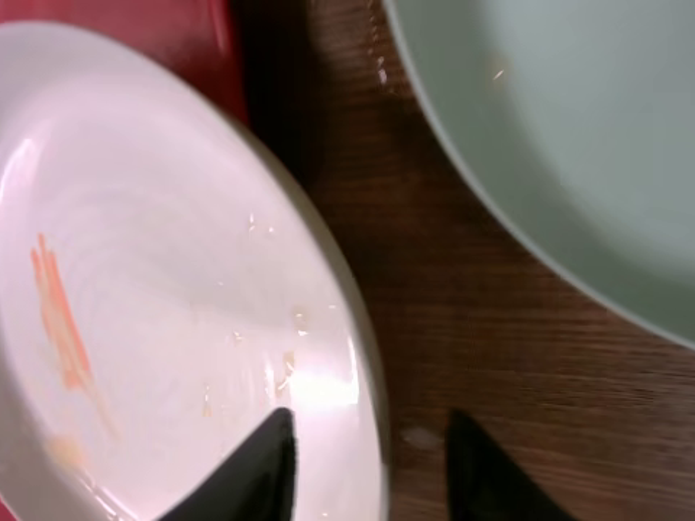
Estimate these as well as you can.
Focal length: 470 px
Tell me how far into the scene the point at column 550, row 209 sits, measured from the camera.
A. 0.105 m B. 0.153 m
A. 0.105 m

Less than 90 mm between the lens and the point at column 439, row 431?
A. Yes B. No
B. No

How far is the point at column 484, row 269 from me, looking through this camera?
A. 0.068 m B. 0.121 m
B. 0.121 m

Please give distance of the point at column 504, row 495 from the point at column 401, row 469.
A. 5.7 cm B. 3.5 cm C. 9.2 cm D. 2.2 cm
C. 9.2 cm

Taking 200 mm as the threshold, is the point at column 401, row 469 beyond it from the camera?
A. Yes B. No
B. No

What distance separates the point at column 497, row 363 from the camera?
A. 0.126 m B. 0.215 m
A. 0.126 m

